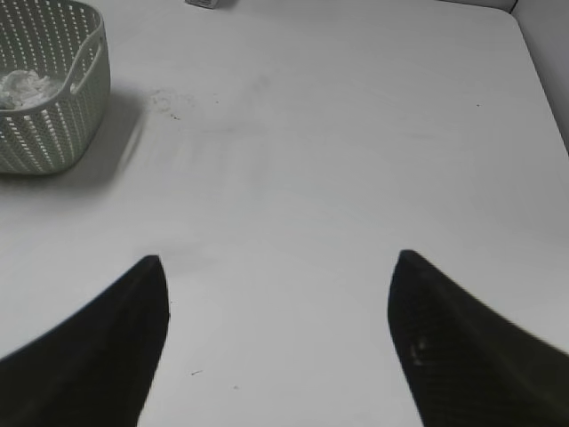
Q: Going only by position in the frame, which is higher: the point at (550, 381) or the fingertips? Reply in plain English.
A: The fingertips are higher in the frame.
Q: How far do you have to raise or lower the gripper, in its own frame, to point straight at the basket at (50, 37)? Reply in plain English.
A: It's 3.8 cm up.
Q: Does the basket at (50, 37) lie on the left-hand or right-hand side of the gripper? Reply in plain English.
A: left
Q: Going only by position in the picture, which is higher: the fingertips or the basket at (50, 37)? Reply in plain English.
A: In the picture, the basket at (50, 37) appears higher than the fingertips.
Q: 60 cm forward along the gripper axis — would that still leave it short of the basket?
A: nope
